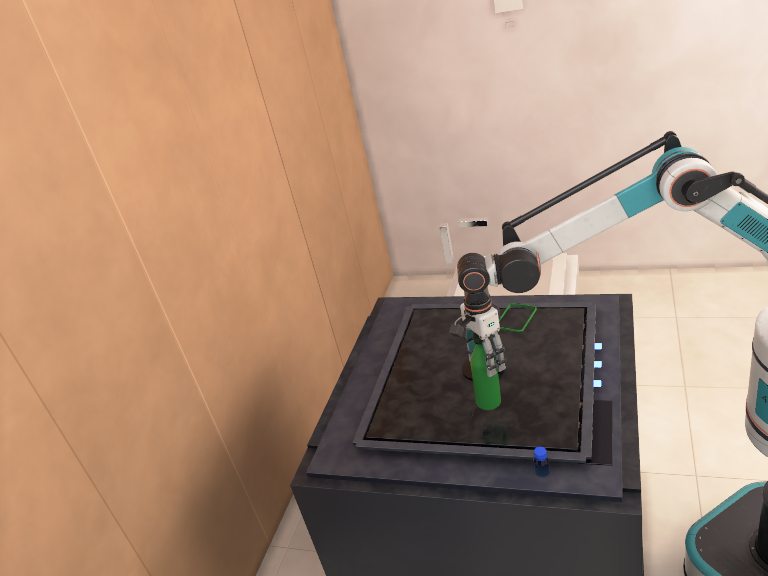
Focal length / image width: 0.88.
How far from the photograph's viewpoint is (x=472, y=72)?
337.8 cm

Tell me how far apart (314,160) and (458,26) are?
0.96 metres

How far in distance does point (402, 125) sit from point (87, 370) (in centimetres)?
231.9

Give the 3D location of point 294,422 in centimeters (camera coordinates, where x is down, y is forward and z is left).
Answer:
(57.4, 290.3, 38.2)

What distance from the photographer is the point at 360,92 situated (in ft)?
11.79

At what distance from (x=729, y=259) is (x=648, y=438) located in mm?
1348

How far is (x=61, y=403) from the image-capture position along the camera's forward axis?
169.8 centimetres

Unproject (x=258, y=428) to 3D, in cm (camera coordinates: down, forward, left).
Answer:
(54.0, 261.5, 48.3)

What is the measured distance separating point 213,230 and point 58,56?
0.78 meters

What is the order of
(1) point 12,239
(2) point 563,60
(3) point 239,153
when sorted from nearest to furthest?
1. (1) point 12,239
2. (3) point 239,153
3. (2) point 563,60

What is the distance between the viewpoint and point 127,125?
6.386 feet

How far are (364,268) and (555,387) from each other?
2.04 m

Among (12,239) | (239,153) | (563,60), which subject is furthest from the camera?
(563,60)

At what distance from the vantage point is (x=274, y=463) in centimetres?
272.9

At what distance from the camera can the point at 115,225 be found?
1.89 metres

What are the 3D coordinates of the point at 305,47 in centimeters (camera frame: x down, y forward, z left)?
(-108.8, 307.6, 35.5)

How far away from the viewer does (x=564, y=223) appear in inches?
58.22

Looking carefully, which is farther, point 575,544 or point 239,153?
point 239,153

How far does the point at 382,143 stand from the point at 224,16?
1414 mm

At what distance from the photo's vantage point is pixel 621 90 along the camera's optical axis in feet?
10.63

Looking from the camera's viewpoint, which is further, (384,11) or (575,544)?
(384,11)

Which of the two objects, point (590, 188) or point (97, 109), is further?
point (590, 188)

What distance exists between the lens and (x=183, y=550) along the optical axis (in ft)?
7.07
